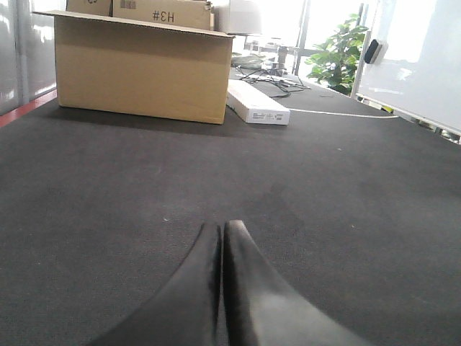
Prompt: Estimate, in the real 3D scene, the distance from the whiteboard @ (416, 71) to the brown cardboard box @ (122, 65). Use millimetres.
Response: 1135 mm

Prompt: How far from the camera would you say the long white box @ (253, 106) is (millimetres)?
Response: 1086 mm

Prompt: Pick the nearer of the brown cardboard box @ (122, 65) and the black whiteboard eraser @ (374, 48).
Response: the brown cardboard box

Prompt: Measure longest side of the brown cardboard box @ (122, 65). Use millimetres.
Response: 447 mm

